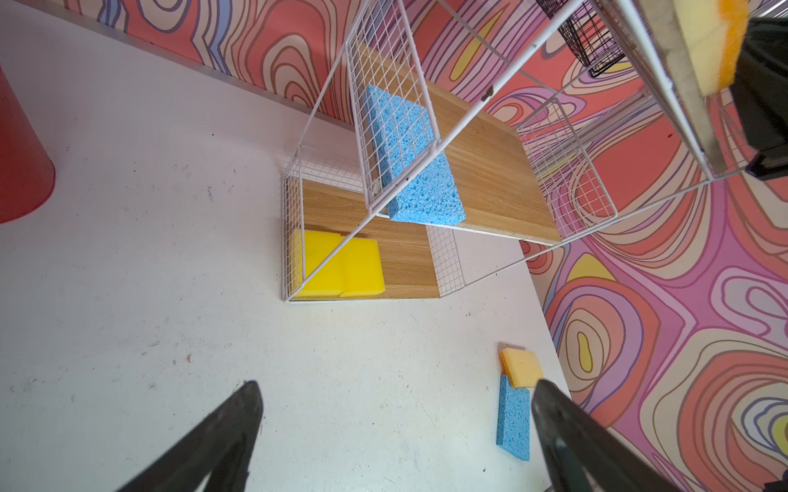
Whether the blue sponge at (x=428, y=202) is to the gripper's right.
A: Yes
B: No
A
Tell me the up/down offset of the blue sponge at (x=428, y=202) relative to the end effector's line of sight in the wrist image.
1.4 centimeters up
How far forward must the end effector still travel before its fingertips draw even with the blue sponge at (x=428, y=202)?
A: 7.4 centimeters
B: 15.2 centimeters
B
